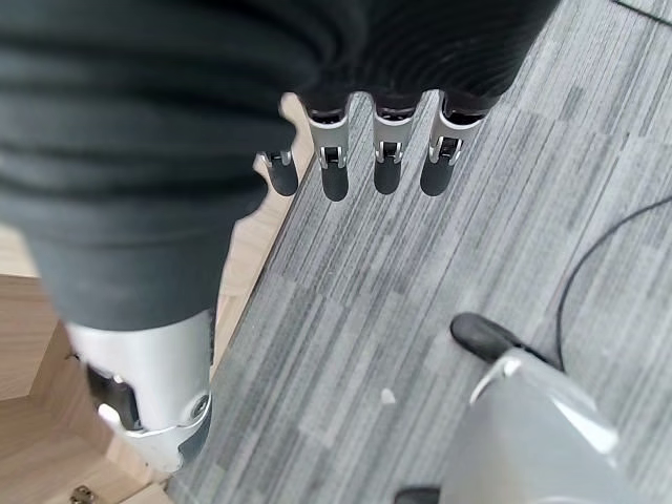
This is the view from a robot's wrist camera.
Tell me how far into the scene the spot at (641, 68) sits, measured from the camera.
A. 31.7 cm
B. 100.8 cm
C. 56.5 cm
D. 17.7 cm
C. 56.5 cm
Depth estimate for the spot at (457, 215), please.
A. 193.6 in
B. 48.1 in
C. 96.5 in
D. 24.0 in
D. 24.0 in
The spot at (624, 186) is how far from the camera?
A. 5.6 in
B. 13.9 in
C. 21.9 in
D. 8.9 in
C. 21.9 in
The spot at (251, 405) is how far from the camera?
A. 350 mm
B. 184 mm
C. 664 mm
C. 664 mm
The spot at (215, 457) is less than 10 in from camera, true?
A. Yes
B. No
B. No
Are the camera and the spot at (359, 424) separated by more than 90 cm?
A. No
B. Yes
A. No
